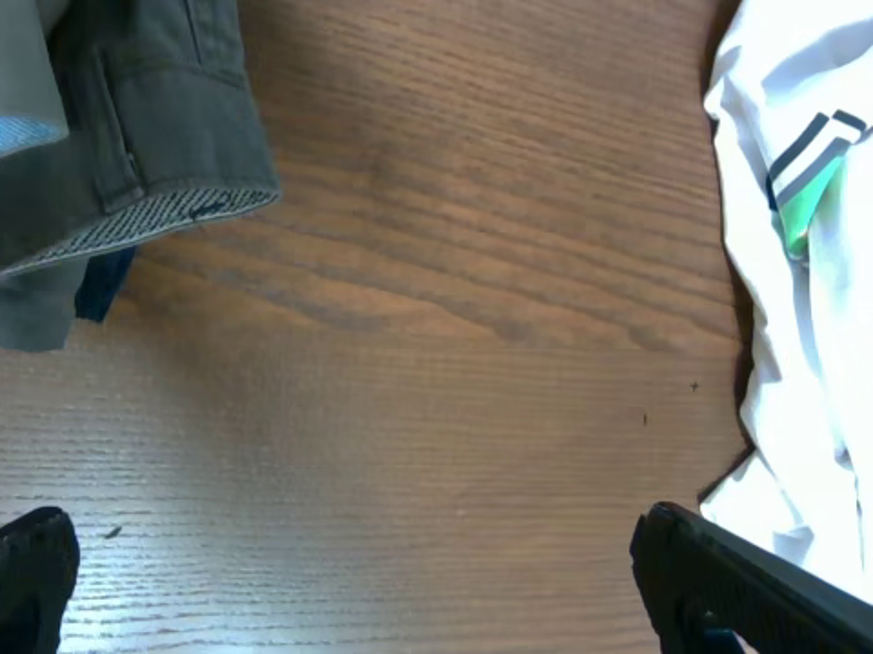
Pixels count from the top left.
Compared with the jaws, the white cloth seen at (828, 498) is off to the right.
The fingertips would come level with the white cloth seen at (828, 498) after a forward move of 186 mm.
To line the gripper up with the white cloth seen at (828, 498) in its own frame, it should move 269 mm right and 162 mm down.
